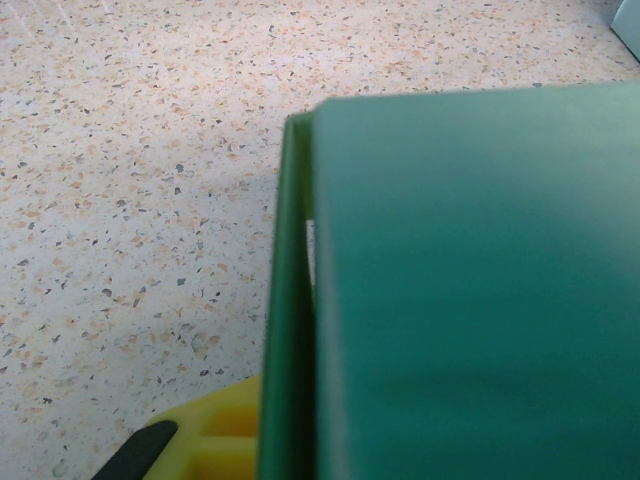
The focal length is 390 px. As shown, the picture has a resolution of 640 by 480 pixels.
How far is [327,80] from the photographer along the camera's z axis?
0.618 feet

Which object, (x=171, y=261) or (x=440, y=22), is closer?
(x=171, y=261)

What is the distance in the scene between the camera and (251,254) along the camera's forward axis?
14.1 cm

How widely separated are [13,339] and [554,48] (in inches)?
10.54

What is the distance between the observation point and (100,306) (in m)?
0.132

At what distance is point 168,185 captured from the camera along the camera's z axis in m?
0.157

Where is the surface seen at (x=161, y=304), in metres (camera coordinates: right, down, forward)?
(-0.054, 0.022, 0.132)

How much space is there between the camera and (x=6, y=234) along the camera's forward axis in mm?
146

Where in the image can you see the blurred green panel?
[470, 290]

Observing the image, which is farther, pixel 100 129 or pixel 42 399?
pixel 100 129

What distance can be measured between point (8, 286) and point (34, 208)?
0.034 metres

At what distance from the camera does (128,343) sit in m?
0.125

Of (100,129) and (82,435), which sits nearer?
(82,435)

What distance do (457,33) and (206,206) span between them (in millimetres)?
162

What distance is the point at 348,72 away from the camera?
191 millimetres

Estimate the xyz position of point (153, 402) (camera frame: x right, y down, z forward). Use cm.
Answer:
(-5.0, 4.9, 11.6)

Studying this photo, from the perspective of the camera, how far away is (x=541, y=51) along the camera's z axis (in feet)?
0.648

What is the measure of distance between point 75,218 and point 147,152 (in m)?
0.039
